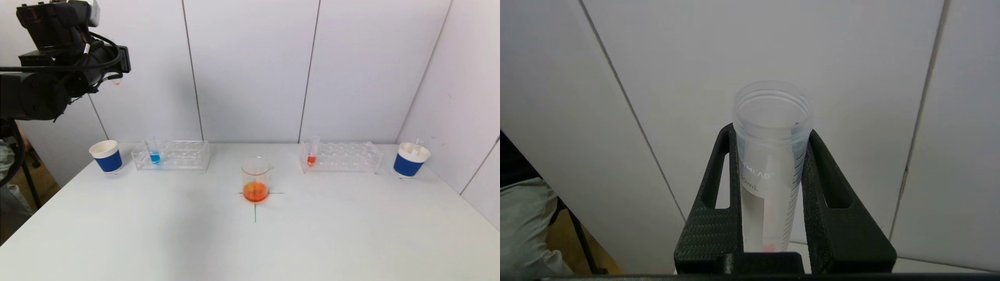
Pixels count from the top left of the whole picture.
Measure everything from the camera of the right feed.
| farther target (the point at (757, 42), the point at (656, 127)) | the point at (656, 127) |
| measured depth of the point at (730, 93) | 34 cm |
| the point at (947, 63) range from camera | 25 cm |
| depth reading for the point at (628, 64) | 36 cm |
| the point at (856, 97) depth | 30 cm |
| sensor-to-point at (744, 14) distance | 27 cm |
